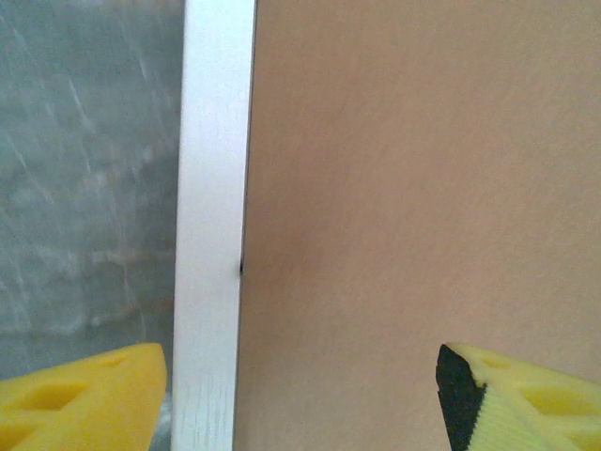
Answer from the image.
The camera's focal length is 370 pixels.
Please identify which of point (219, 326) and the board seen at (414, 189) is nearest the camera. point (219, 326)
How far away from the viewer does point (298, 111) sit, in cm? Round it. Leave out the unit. 12
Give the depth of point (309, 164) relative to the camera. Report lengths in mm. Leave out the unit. 127
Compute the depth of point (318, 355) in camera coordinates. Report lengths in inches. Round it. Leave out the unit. 5
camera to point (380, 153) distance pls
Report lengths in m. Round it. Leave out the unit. 0.13
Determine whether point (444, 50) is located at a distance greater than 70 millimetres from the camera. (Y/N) Y
